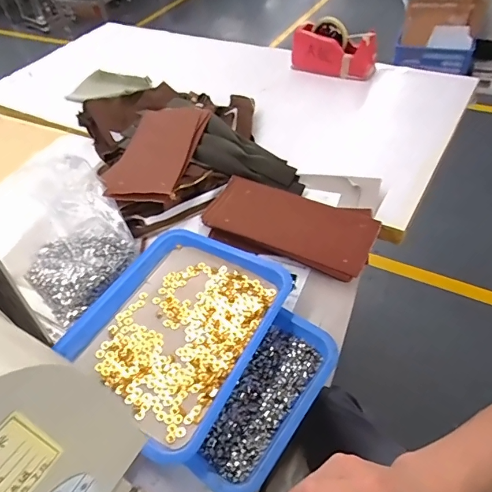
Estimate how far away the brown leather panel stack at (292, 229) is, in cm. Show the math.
Edges: (214, 199), (370, 250)
Actual size ≈ 26.8 cm
Apparent size = √((370 − 214)² + (250 − 199)²) = 164 px
Focal length ≈ 410 px
Distance from the camera = focal length × actual size ÷ apparent size = 410 × 26.8 ÷ 164 = 67.0 cm
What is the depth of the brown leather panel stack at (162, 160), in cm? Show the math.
Edges: (106, 195), (210, 112)
Actual size ≈ 24.4 cm
Apparent size = √((210 − 106)² + (195 − 112)²) = 133 px
Distance from the camera = focal length × actual size ÷ apparent size = 410 × 24.4 ÷ 133 = 75.2 cm
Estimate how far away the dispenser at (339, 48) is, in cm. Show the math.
Edges: (291, 48), (377, 48)
Actual size ≈ 21.1 cm
Apparent size = 377 − 291 = 86 px
Distance from the camera = focal length × actual size ÷ apparent size = 410 × 21.1 ÷ 86 = 100.6 cm
